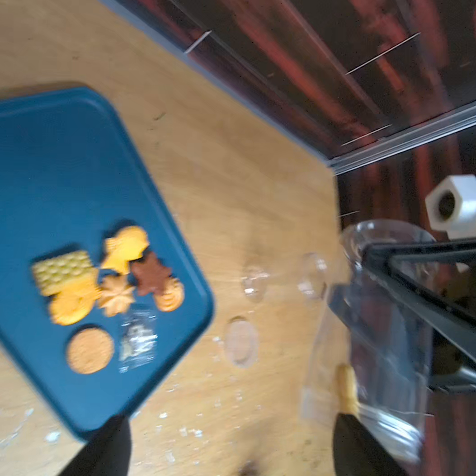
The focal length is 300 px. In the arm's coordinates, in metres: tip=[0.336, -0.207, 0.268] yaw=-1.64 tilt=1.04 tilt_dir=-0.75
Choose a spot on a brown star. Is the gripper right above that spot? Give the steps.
Brown star: pixel (151, 272)
Spot straight below the gripper: (12, 376)
Error right in the image ≈ 0.119 m
Error up in the image ≈ 0.102 m
Image right, in the arm's axes = (cos(yaw), sin(yaw)) = (cos(-1.64), sin(-1.64)) = (-0.069, -0.998)
Image up, in the arm's axes = (-sin(yaw), cos(yaw)) = (0.998, -0.069)
Move = error right · image right + error up · image up = 0.119 · (-0.069, -0.998) + 0.102 · (0.998, -0.069) = (0.094, -0.126) m
New position = tip + move = (0.336, -0.207) + (0.094, -0.126) = (0.430, -0.333) m
Length of the move = √(0.094² + (-0.126)²) = 0.157 m
Lined up (within 0.02 m)? 0.157 ≥ 0.02, so no
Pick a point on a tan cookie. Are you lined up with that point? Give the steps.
Tan cookie: pixel (87, 355)
Spot straight below the gripper: (12, 376)
Error right in the image ≈ 0.060 m
Error up in the image ≈ 0.015 m
Image right, in the arm's axes = (cos(yaw), sin(yaw)) = (cos(-1.64), sin(-1.64)) = (-0.069, -0.998)
Image up, in the arm's axes = (-sin(yaw), cos(yaw)) = (0.998, -0.069)
Move = error right · image right + error up · image up = 0.060 · (-0.069, -0.998) + 0.015 · (0.998, -0.069) = (0.011, -0.061) m
New position = tip + move = (0.336, -0.207) + (0.011, -0.061) = (0.347, -0.268) m
Length of the move = √(0.011² + (-0.061)²) = 0.062 m
Lined up (within 0.02 m)? 0.062 ≥ 0.02, so no
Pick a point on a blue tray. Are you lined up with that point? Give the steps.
Blue tray: pixel (12, 180)
Spot straight below the gripper: (12, 376)
Error right in the image ≈ -0.026 m
Error up in the image ≈ 0.166 m
Image right, in the arm's axes = (cos(yaw), sin(yaw)) = (cos(-1.64), sin(-1.64)) = (-0.069, -0.998)
Image up, in the arm's axes = (-sin(yaw), cos(yaw)) = (0.998, -0.069)
Move = error right · image right + error up · image up = -0.026 · (-0.069, -0.998) + 0.166 · (0.998, -0.069) = (0.167, 0.014) m
New position = tip + move = (0.336, -0.207) + (0.167, 0.014) = (0.503, -0.193) m
Length of the move = √(0.167² + 0.014²) = 0.168 m
Lined up (within 0.02 m)? 0.168 ≥ 0.02, so no
